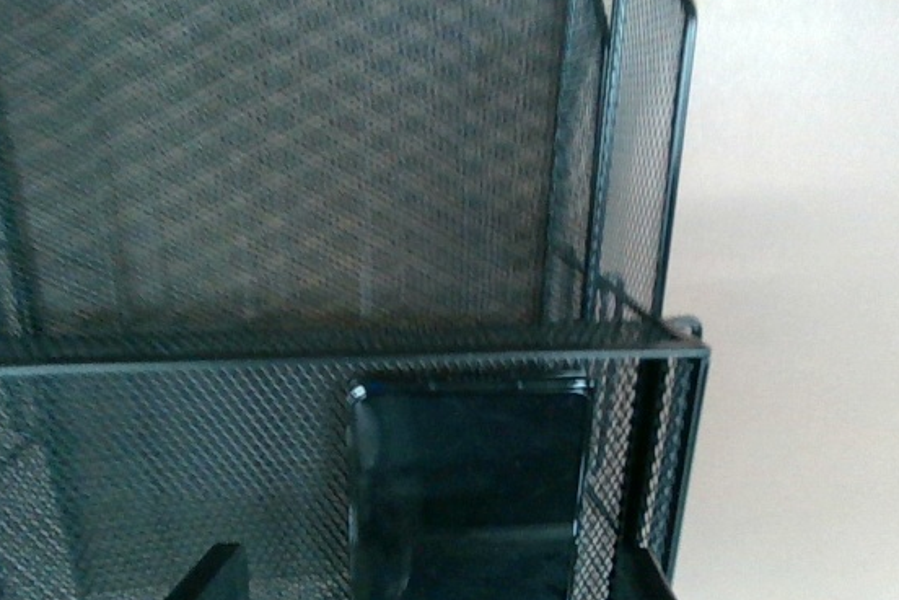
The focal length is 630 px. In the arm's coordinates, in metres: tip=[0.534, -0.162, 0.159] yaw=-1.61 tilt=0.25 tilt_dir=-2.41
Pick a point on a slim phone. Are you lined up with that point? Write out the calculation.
Slim phone: pixel (469, 465)
Going straight down, the gripper lands at: (427, 508)
Error right in the picture ≈ 0.012 m
Error up in the picture ≈ 0.013 m
Picture right, in the arm's axes = (cos(yaw), sin(yaw)) = (cos(-1.61), sin(-1.61)) = (-0.039, -0.999)
Picture up, in the arm's axes = (-sin(yaw), cos(yaw)) = (0.999, -0.039)
Move = error right * picture right + error up * picture up = 0.012 * (-0.039, -0.999) + 0.013 * (0.999, -0.039) = (0.013, -0.012) m
Goal = tip + move = (0.534, -0.162) + (0.013, -0.012) = (0.547, -0.174) m
Length of the move = sqrt(0.013^2 + (-0.012)^2) = 0.018 m
Lined up (within 0.02 m)? 0.018 < 0.02, so yes
